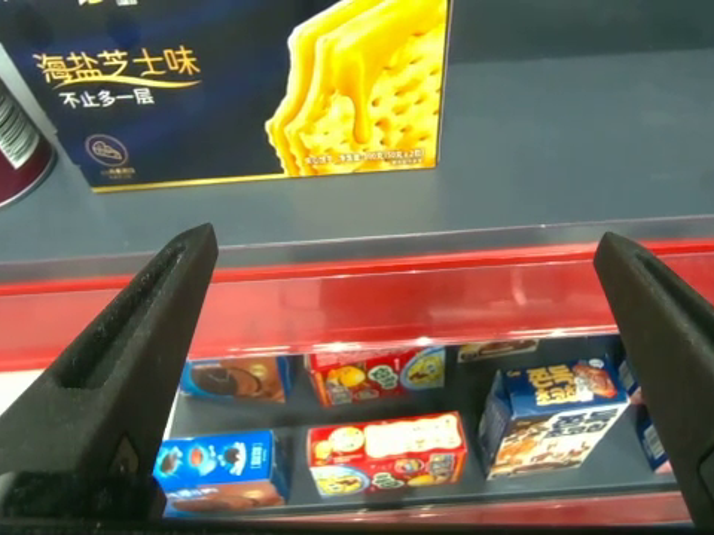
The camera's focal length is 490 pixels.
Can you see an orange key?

nope

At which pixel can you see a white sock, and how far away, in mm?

not in view

